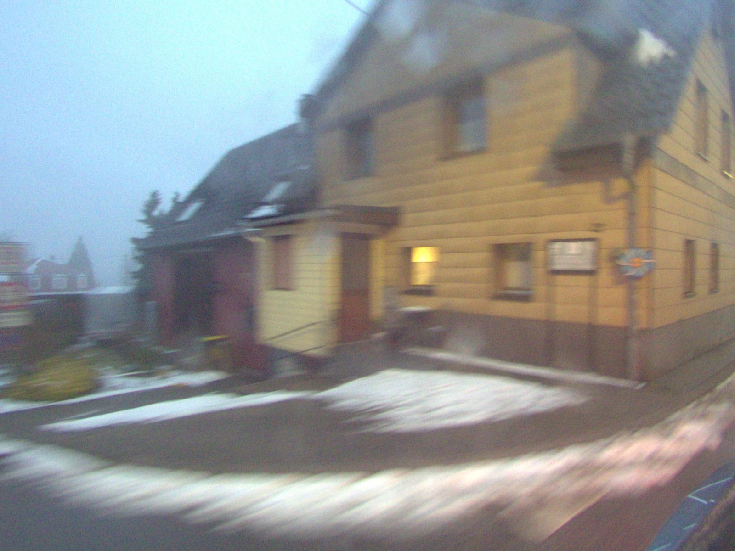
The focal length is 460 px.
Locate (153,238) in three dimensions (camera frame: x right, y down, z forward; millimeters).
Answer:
(-8604, -1415, 17730)

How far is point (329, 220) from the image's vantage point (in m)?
8.59

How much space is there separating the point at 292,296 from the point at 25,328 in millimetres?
5766

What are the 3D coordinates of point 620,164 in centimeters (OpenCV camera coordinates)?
(346, -148, 651)

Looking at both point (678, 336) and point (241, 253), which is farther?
point (241, 253)

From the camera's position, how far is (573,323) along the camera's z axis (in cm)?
696

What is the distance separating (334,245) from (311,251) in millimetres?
523

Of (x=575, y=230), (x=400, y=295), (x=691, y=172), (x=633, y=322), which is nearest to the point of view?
(x=633, y=322)

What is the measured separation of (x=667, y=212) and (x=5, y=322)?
12028 mm

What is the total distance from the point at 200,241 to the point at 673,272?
12.3 meters

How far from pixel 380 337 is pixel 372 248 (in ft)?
5.79

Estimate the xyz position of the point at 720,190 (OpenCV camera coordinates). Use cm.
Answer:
(672, -156, 918)

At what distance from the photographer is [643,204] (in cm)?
632

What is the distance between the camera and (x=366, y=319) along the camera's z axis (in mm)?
9407

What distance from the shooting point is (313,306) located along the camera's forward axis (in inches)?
350

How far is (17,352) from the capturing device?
29.9 feet

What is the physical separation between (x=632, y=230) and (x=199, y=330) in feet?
45.7

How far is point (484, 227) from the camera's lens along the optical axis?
7935mm

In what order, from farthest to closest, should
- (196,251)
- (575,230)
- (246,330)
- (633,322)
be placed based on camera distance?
(196,251) → (246,330) → (575,230) → (633,322)

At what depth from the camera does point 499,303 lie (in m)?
7.78

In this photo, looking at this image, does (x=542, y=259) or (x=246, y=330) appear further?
(x=246, y=330)

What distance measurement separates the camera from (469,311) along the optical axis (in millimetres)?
8164

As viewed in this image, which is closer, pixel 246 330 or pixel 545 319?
pixel 545 319
